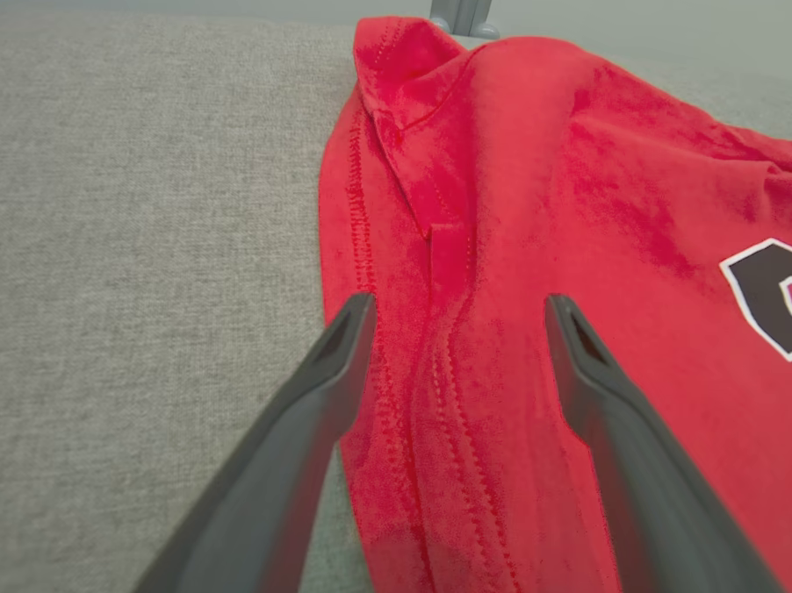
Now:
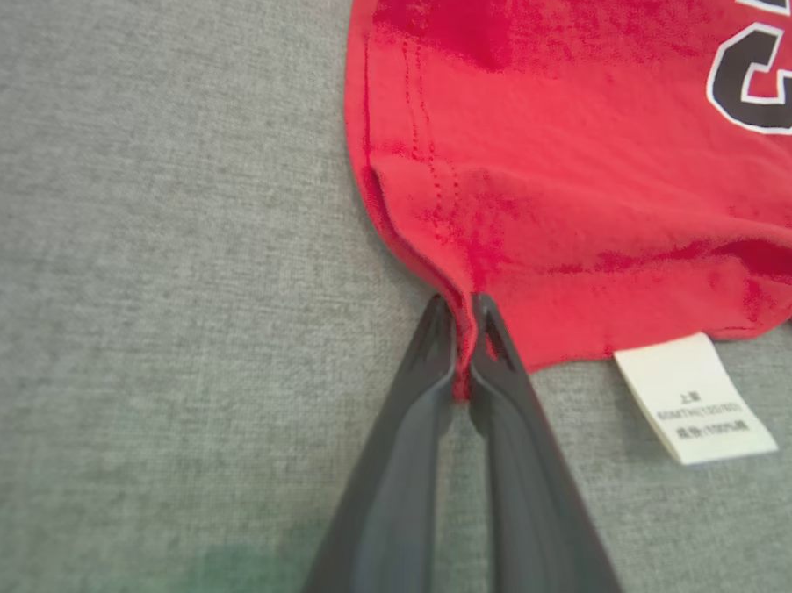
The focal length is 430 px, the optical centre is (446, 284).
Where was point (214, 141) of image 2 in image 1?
[214, 437]
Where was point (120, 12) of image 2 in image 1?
[103, 301]
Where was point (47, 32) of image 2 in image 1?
[42, 352]
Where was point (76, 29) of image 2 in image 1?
[67, 339]
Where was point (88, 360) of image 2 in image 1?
out of view
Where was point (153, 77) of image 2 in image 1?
[146, 376]
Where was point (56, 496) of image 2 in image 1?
out of view
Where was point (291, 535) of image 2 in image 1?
out of view
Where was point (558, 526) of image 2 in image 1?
on the gripper
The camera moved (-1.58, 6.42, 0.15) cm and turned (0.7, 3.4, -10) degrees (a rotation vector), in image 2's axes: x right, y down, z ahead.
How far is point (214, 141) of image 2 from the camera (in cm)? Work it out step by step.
Same point in image 1: (214, 437)
Lens distortion: small
Without the rotation = (214, 437) rotated by (-0.7, -3.4, 10) degrees = (154, 402)
Disparity in y = 402 - 141 = 261 px
Pixels from centre = 402 - 284 = 118 px
Depth = (focal length * move down - pixels from centre * move ahead) / disparity = (430 * 6.42 - 118 * 0.15) / 261 = (2760.6 - 17.7) / 261 = 2742.9 / 261 = 10.5 cm
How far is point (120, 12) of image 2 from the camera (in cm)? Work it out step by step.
Same point in image 1: (103, 301)
Lens distortion: too large to triangulate
Estimated depth: about 11.4 cm
